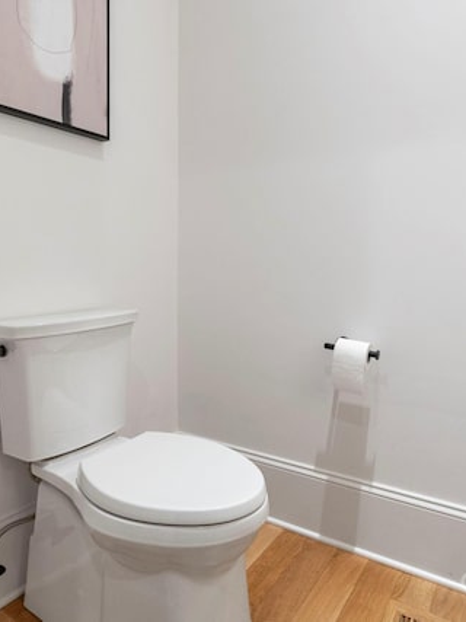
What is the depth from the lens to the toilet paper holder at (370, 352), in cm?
140.0
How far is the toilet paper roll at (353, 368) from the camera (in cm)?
137.0
